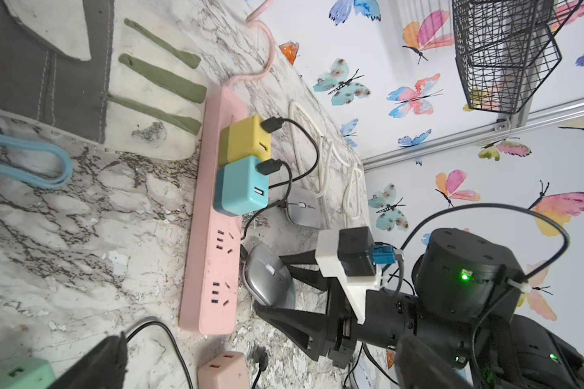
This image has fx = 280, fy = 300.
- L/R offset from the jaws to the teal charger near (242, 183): 0.011 meters to the left
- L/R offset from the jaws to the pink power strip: 0.037 meters to the left
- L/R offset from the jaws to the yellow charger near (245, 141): 0.009 meters to the left
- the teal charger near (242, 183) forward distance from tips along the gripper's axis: 0.145 meters
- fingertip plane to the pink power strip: 0.099 meters
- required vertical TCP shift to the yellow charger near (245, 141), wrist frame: 0.012 meters up
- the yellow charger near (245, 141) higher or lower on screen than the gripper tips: higher
